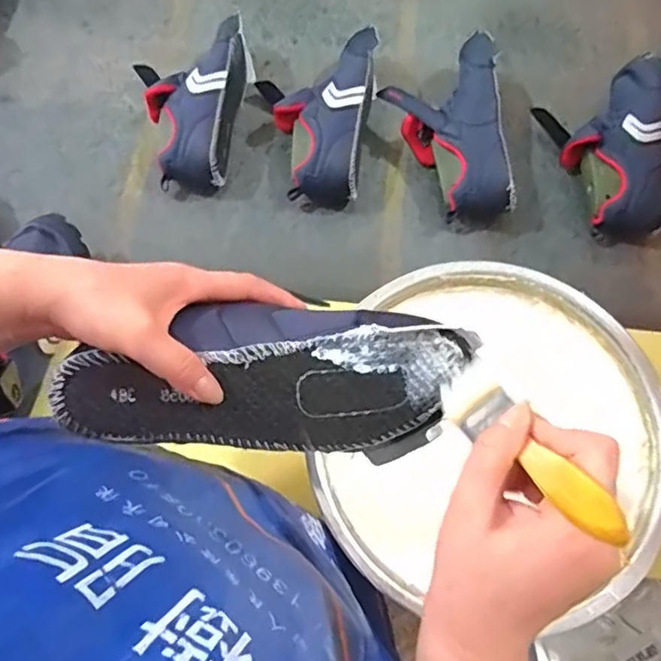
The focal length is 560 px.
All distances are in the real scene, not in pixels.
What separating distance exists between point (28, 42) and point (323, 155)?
50.8 cm

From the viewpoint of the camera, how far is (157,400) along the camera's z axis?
0.346 m

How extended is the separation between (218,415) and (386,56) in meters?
0.735

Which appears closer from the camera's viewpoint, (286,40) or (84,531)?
(84,531)

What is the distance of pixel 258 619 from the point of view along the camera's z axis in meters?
0.252

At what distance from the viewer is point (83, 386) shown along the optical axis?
1.106 ft

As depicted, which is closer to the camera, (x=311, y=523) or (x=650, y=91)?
(x=311, y=523)

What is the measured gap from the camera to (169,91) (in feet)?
2.465

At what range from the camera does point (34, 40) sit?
84.7 centimetres

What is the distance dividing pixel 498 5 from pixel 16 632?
3.321 ft

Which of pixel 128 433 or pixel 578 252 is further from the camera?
pixel 578 252

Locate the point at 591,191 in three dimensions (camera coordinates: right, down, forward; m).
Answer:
(0.351, -0.187, 0.756)

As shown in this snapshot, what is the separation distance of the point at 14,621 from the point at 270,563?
0.537ft

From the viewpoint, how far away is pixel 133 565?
0.752 ft

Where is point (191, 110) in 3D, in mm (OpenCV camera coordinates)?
(-182, -287, 734)

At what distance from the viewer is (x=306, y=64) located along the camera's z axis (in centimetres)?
85.9

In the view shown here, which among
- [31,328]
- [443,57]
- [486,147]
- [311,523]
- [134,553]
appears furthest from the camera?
[443,57]

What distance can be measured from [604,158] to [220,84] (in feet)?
1.677

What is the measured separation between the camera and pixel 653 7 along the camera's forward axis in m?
0.908

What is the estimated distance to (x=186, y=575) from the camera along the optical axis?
0.794 feet

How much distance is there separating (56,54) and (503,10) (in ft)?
2.274

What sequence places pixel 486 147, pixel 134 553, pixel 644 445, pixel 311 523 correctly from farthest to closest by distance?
pixel 486 147, pixel 644 445, pixel 311 523, pixel 134 553

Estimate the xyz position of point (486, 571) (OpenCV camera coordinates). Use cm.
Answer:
(7.2, 11.2, 26.0)
